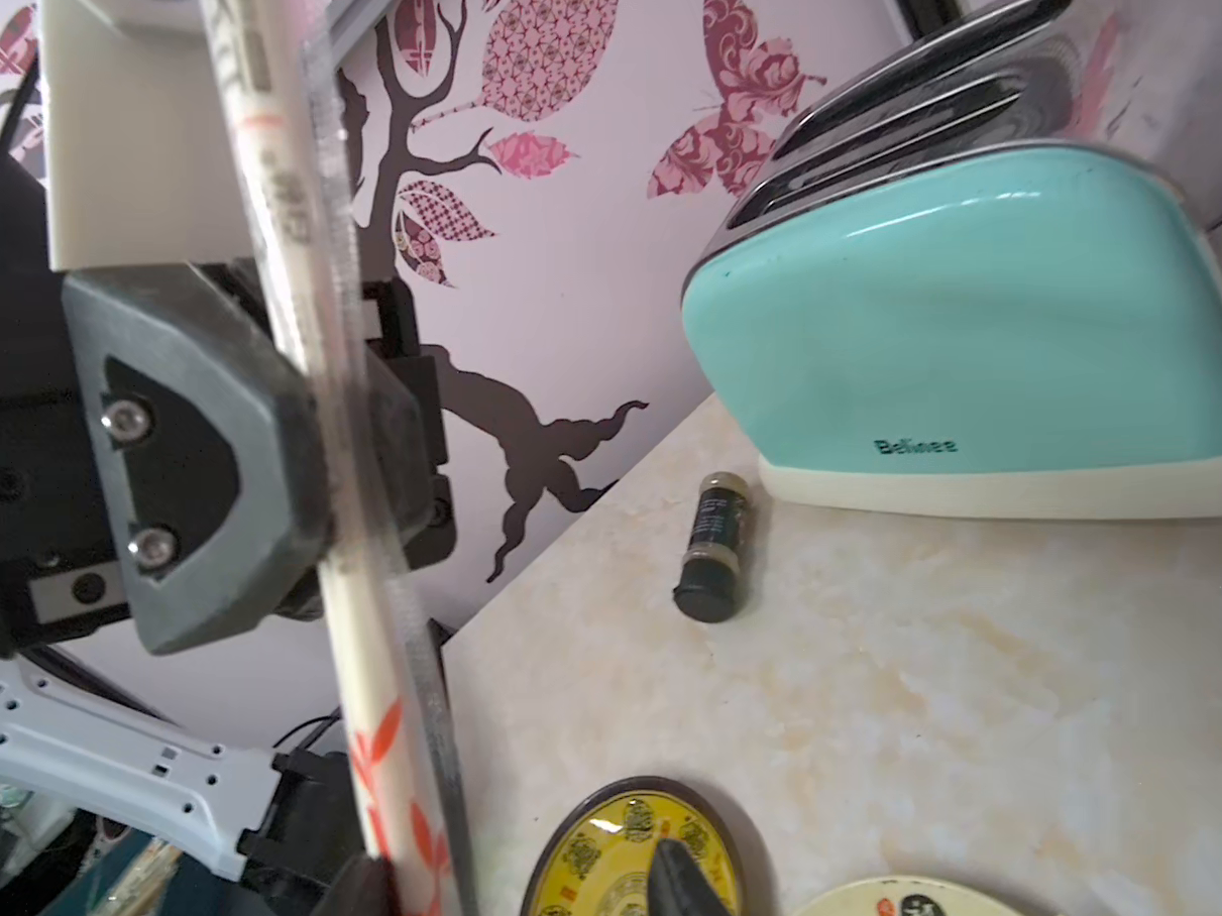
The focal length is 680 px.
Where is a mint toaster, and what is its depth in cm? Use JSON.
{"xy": [1015, 294], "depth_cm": 28.7}
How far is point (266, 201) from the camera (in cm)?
8.3
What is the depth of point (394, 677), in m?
0.094
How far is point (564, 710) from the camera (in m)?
0.533
